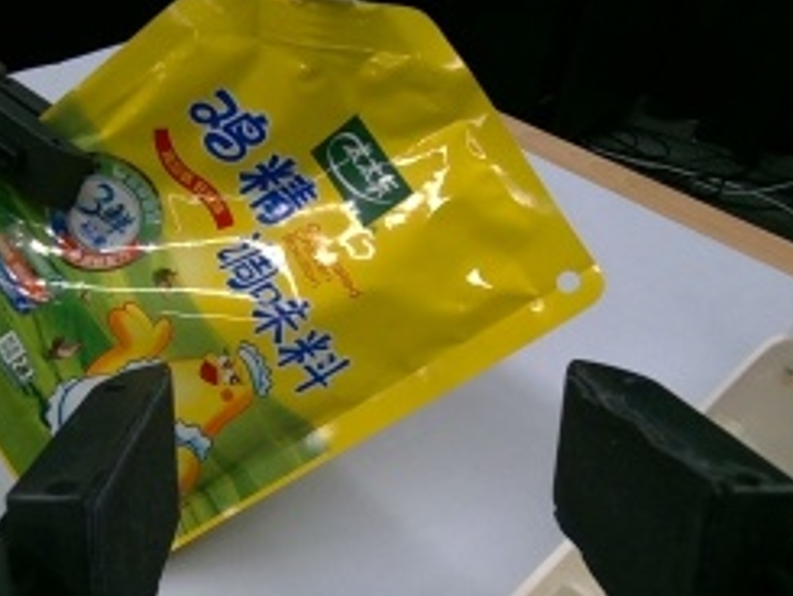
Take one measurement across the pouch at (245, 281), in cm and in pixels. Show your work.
Physical span ≈ 14.8 cm
Endpoints: (101, 65), (353, 443)
Span in pixels = √((353 - 101)² + (443 - 65)²) = 454 px
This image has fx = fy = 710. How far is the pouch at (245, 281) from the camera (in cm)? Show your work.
Depth = focal length · physical span / span in pixels = 710 · 14.8 / 454 = 23.1 cm
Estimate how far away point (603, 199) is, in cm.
45.8
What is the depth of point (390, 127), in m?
0.226
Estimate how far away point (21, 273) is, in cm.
24.2
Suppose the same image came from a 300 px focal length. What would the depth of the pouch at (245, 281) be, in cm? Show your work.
Depth = focal length · physical span / span in pixels = 300 · 14.8 / 454 = 9.8 cm
